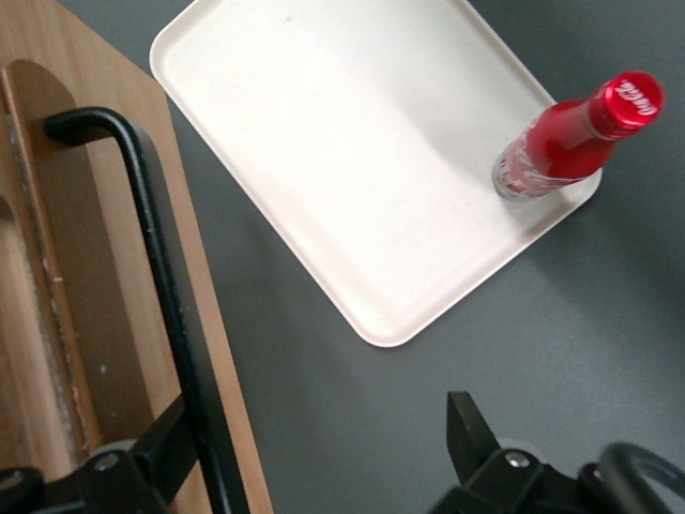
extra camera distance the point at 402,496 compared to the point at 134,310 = 23.5 cm
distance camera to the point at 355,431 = 40.1 cm
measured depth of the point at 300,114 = 40.4 cm
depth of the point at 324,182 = 40.2 cm
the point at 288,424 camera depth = 40.8 cm
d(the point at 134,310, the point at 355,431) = 29.6 cm
